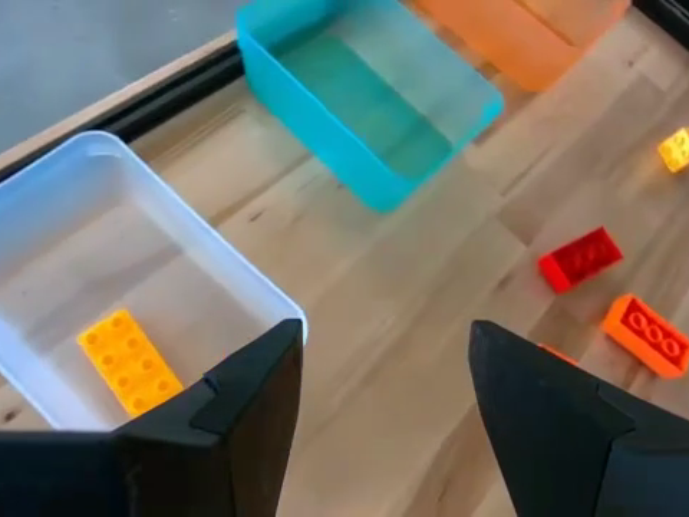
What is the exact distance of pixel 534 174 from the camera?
0.429 metres

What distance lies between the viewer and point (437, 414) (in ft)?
1.076

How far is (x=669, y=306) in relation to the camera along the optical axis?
0.403m

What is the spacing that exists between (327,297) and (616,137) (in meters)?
0.350

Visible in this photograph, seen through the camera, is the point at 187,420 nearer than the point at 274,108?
Yes

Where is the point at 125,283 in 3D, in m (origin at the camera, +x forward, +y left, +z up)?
(0.318, 0.149, -0.017)

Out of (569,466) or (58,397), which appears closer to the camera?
(569,466)

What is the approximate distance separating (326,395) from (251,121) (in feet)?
0.748

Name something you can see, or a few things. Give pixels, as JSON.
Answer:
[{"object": "clear bin", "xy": [105, 158]}]

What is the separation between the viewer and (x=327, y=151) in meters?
0.367

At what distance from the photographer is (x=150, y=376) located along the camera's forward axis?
28.0cm

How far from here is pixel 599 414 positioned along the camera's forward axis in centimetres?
6.4

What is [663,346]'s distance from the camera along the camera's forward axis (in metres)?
0.358

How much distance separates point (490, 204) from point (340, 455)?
0.241m

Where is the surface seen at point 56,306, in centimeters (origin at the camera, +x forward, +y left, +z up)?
(30.4, 18.8, -3.1)

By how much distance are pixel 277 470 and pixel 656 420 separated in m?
0.060

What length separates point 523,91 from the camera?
1.527 feet

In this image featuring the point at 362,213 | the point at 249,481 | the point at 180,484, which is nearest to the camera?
the point at 180,484
